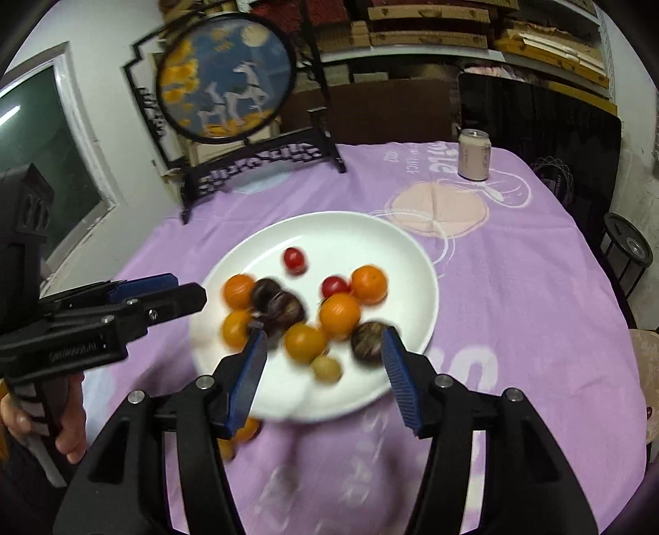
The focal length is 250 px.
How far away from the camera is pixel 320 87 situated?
1.431 ft

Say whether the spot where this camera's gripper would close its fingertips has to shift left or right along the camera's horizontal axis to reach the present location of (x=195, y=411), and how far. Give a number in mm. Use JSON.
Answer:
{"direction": "left", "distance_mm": 41}

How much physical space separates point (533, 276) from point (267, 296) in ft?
0.982

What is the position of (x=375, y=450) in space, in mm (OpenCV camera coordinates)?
(38, 140, 157)

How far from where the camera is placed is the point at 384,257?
0.285 meters

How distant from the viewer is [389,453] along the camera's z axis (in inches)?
6.00

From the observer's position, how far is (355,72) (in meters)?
0.922

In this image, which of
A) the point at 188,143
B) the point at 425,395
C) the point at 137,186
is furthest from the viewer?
the point at 188,143

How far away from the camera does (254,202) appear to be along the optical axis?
19.28 inches

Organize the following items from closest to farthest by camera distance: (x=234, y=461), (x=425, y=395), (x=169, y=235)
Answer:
1. (x=425, y=395)
2. (x=234, y=461)
3. (x=169, y=235)

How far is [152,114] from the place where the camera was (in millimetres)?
383

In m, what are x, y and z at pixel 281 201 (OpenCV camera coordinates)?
(-0.086, -0.129, 0.464)

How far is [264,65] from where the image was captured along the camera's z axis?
381mm

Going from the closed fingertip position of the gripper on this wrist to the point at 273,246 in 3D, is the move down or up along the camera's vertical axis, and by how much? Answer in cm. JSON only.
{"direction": "up", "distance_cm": 6.7}

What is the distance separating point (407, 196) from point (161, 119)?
541 mm

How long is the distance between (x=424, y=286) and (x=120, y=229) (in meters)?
1.448

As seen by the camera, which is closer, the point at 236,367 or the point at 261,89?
the point at 236,367

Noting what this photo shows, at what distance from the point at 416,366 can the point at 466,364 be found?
14.0 cm

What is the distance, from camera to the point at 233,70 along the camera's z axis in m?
0.371

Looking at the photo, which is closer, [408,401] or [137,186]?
[408,401]

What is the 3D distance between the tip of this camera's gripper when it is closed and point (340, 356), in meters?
0.099

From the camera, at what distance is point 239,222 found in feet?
1.454

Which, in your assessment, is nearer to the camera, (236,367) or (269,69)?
(236,367)

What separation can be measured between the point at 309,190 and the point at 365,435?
421mm

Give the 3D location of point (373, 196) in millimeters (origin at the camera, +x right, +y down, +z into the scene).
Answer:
(80, -122, 410)

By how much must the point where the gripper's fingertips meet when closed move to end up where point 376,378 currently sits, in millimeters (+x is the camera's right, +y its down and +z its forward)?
(39, 51, 58)

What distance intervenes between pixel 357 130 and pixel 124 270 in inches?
42.66
